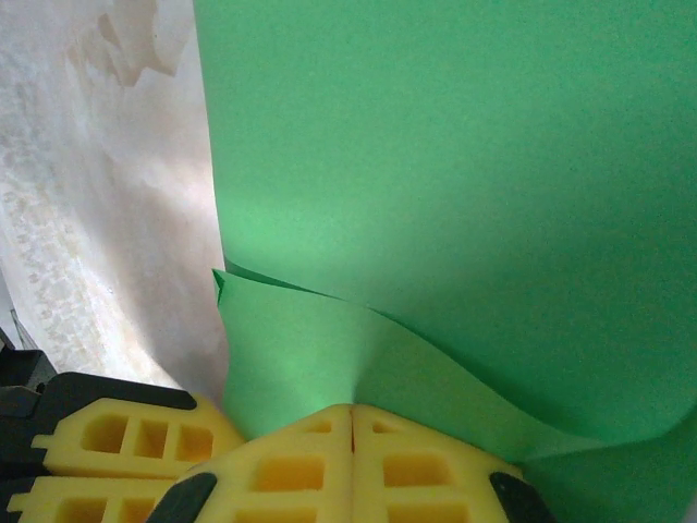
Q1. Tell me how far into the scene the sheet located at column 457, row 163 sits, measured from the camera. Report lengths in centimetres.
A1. 5.9 cm.

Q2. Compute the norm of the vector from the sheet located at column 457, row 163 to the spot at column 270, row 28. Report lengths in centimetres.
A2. 4.5 cm.

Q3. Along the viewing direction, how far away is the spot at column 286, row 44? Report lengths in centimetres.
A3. 7.5 cm.

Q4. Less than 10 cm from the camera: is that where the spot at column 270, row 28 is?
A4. Yes.

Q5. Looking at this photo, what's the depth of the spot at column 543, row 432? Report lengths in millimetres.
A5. 62 mm.

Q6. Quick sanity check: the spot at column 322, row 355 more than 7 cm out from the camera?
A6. Yes.

